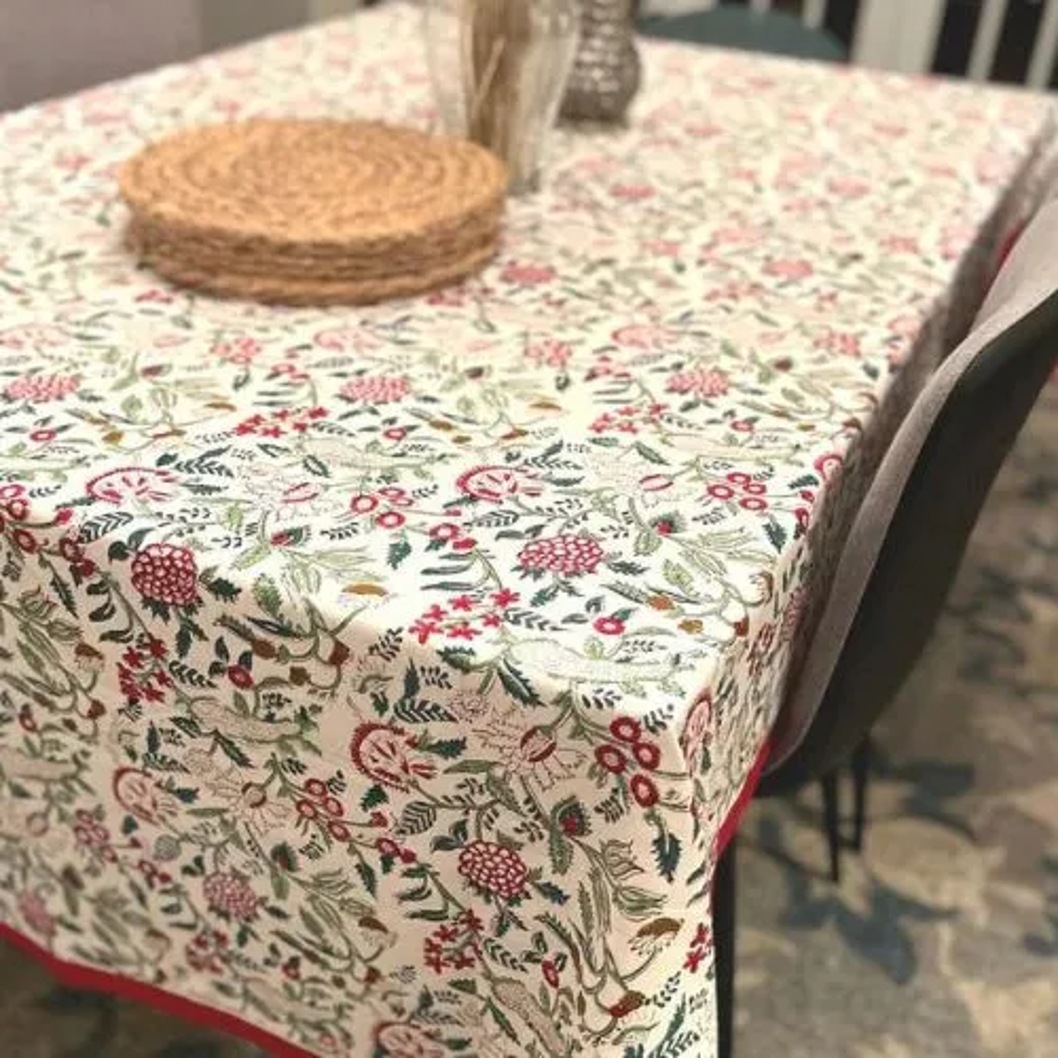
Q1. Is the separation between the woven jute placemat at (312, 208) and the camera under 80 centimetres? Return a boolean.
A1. false

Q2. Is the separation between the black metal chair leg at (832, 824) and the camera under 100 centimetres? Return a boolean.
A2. false

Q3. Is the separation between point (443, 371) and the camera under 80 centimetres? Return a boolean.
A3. false

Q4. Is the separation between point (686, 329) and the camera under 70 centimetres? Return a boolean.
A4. false

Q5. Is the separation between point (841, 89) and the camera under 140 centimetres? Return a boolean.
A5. false

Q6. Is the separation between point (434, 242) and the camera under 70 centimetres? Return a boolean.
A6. false

